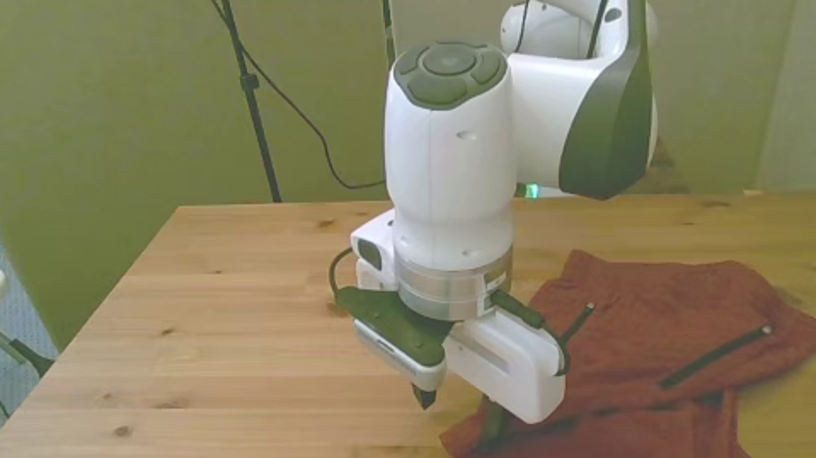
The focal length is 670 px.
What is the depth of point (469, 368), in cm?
52.3
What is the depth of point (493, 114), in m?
0.398
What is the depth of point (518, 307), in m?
0.471
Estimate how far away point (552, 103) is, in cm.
46.3
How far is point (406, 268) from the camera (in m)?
0.468
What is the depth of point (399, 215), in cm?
45.3
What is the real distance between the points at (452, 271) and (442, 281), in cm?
1.1
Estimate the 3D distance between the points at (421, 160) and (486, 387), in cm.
19.9
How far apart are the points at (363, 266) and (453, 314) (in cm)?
11.6
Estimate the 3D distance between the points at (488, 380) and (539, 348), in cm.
6.2
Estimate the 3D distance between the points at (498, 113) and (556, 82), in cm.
8.8
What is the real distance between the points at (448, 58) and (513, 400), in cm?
24.8
